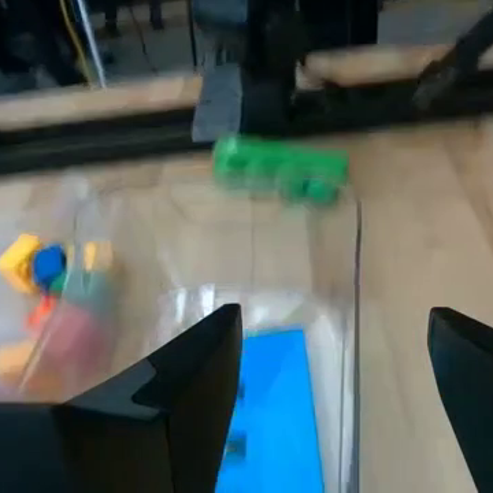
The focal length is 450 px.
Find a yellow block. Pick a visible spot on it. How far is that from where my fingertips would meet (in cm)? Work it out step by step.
Where the fingertips would meet: pixel (326, 328), depth ≈ 11.0 cm
Yellow block: pixel (14, 262), depth ≈ 34.6 cm
Ahead = object depth − fingertip depth = 34.6 − 11.0 = 23.6 cm
Right of the fingertips ≈ -22.3 cm
Down from the fingertips ≈ -1.0 cm
Total distance = √(ahead² + right² + down²) = √(23.6² + (-22.3)² + (-1.0)²) = 32.5 cm
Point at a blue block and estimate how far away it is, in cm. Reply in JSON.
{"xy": [48, 262], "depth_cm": 34.1}
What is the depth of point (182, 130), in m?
0.490
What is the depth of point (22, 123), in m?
0.551
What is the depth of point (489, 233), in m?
0.358
